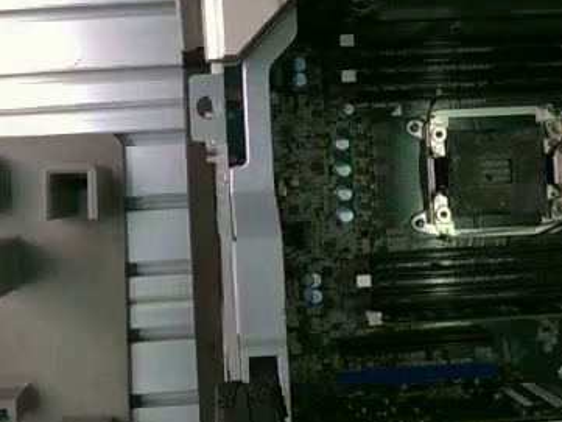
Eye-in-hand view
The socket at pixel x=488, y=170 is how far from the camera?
37.6 cm.

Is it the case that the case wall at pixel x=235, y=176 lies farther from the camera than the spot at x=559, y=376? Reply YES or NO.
NO.

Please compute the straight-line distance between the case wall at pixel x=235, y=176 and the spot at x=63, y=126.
18.4 cm.

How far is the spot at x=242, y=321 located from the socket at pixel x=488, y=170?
22.2 cm.

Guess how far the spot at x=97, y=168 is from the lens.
33.3 cm.

